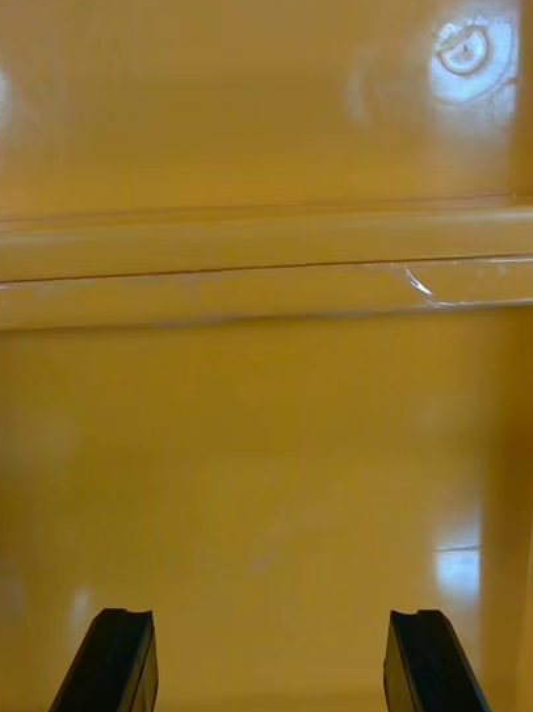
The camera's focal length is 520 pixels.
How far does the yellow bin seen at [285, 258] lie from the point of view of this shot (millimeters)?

Around 167 mm.

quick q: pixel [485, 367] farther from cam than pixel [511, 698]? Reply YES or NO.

NO.

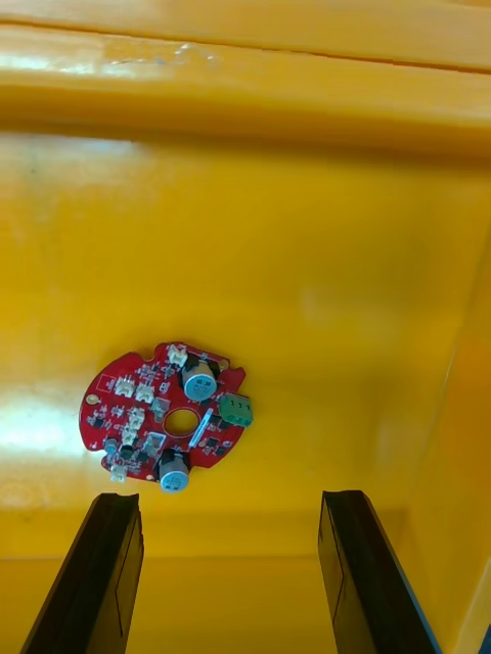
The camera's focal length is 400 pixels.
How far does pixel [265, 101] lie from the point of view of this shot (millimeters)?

Around 119 mm.

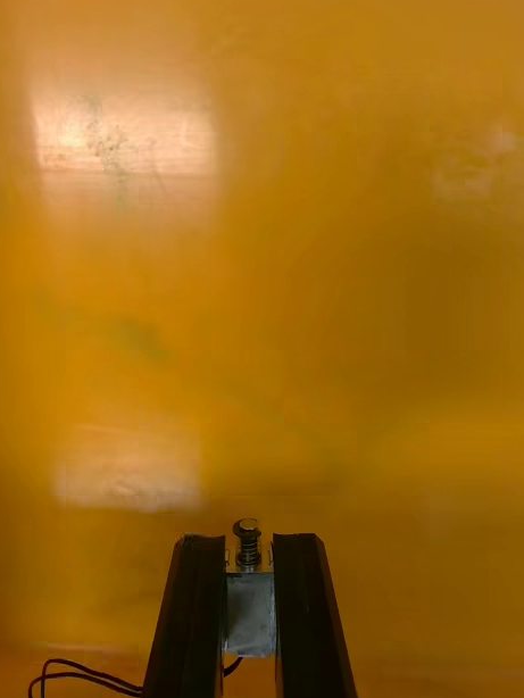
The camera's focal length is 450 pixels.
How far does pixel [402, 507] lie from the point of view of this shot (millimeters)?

Around 116 mm.

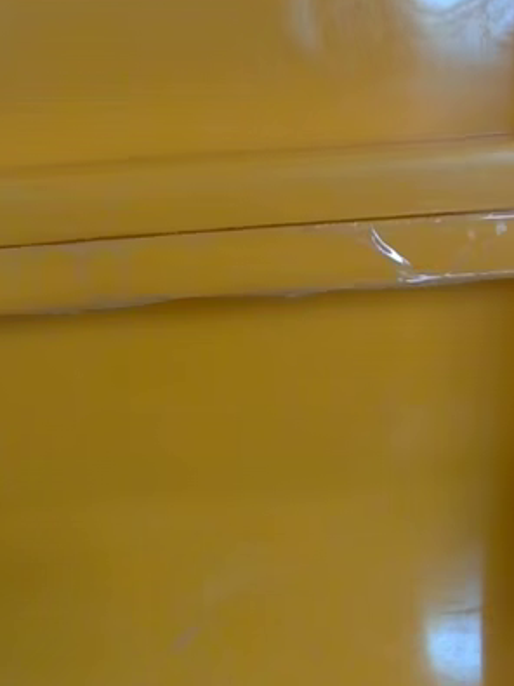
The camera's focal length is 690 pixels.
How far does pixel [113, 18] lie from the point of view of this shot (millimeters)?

Around 213 mm.

